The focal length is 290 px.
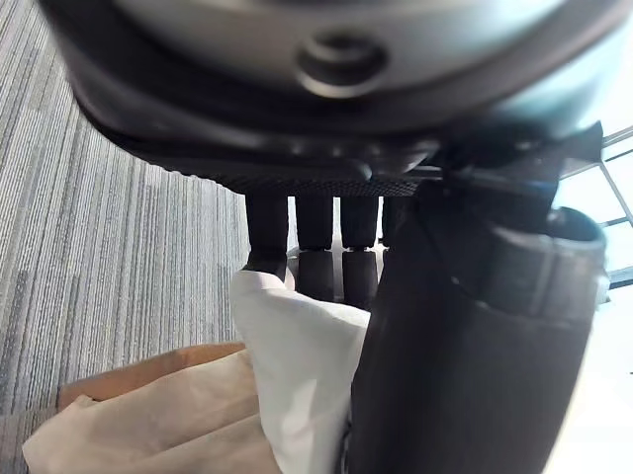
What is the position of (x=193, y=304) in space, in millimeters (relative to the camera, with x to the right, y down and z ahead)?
(-283, 108, 614)

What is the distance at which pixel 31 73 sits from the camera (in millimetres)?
563

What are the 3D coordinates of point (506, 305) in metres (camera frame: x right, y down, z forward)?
(0.026, 0.008, 0.043)

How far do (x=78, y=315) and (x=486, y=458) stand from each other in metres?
0.62

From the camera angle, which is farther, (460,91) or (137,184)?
(137,184)

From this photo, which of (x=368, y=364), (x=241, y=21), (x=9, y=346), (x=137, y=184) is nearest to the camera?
(x=241, y=21)

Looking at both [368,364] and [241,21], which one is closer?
[241,21]

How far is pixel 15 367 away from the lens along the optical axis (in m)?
0.41

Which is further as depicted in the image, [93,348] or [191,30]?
[93,348]

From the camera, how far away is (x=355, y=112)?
0.05 m

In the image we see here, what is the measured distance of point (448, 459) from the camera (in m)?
0.05

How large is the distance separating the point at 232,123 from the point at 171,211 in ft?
2.28

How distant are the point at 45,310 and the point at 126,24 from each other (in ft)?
1.97

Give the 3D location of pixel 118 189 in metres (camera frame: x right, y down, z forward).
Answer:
(-0.426, -0.129, 0.594)

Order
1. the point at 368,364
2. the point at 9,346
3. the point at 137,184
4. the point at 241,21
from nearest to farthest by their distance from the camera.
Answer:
the point at 241,21 → the point at 368,364 → the point at 9,346 → the point at 137,184

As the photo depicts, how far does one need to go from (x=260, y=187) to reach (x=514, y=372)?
68mm

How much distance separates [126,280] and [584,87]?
0.66m

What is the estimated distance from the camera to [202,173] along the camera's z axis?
0.214ft

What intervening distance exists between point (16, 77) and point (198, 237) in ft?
1.46

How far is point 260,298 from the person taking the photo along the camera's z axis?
97 millimetres

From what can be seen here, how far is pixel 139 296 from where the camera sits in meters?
0.55

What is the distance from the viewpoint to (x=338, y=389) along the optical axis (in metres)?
0.07

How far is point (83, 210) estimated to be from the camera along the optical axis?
539mm
